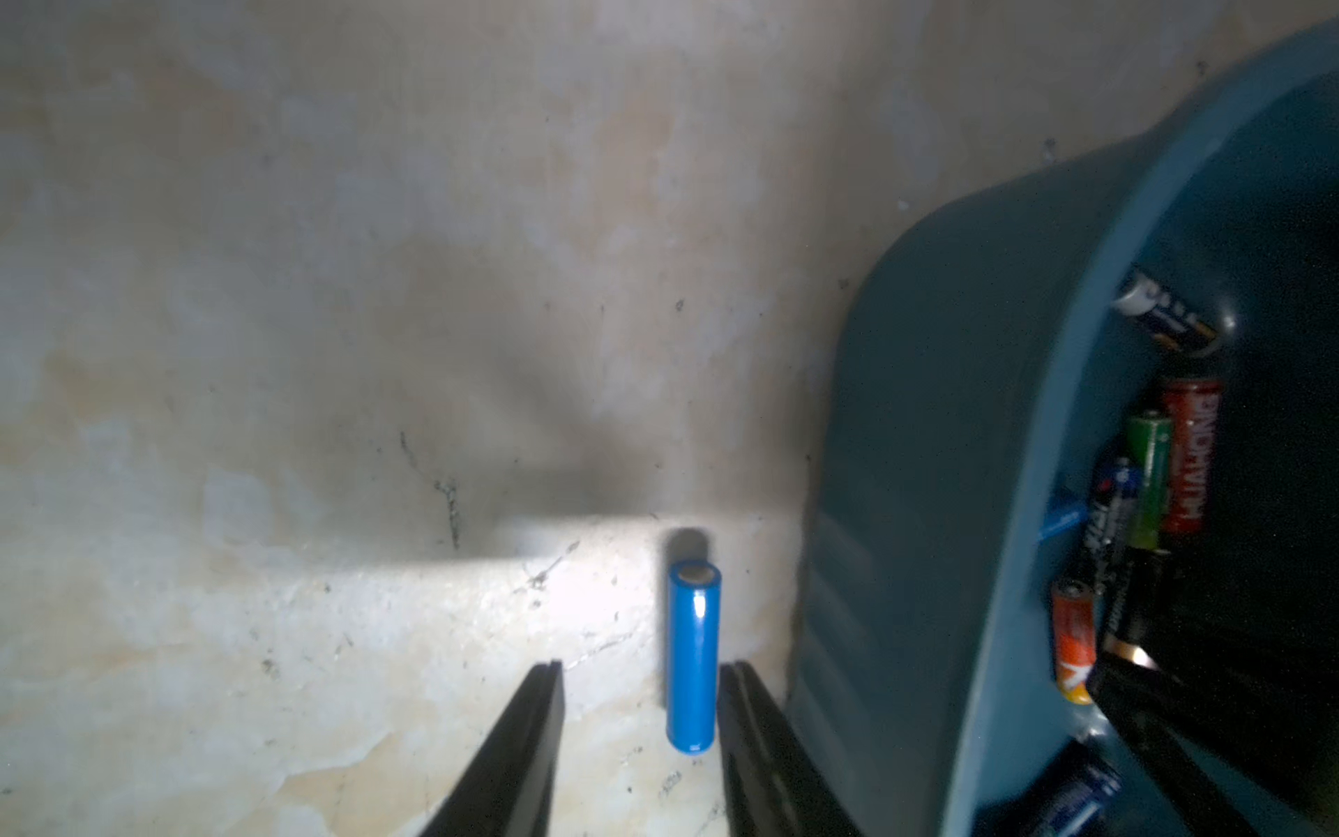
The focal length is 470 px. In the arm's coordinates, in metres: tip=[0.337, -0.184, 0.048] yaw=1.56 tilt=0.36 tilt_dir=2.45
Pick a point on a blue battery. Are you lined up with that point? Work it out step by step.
Blue battery: at (694, 652)
Where the gripper would land: (627, 593)
Offset right in the image ≈ 0.016 m
Offset up in the image ≈ -0.011 m
Image right, in the arm's axes = (cos(yaw), sin(yaw)) = (cos(1.56), sin(1.56)) = (0.011, 1.000)
Image up, in the arm's axes = (-sin(yaw), cos(yaw)) = (-1.000, 0.011)
Move = offset right × image right + offset up × image up = 0.016 × (0.011, 1.000) + (-0.011) × (-1.000, 0.011) = (0.011, 0.016) m
Goal = tip + move = (0.337, -0.184) + (0.011, 0.016) = (0.348, -0.168) m
Length of the move = √(0.011² + 0.016²) = 0.019 m
Lined up (within 0.02 m)? 0.019 < 0.02, so yes
